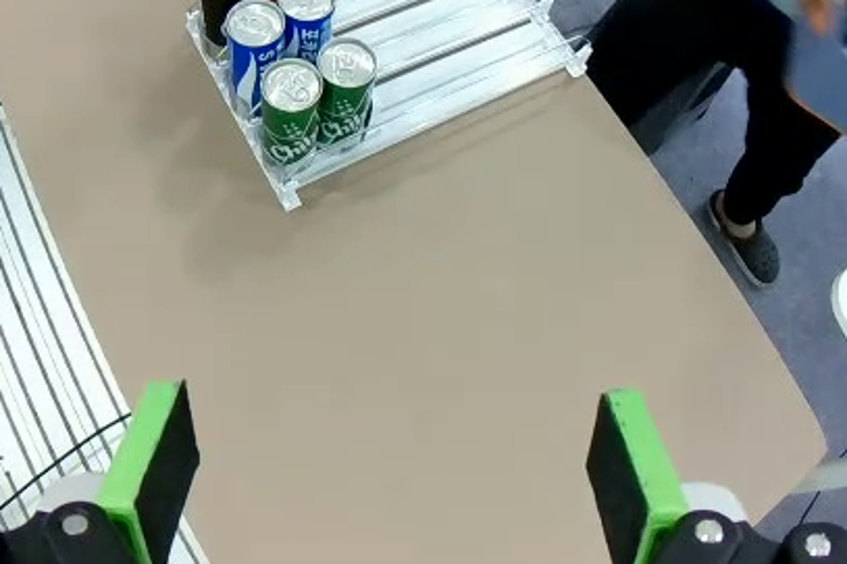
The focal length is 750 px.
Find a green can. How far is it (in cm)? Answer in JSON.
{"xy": [290, 88], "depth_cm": 61.6}
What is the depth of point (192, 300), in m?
0.678
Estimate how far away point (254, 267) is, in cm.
69.7
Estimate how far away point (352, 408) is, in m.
0.655
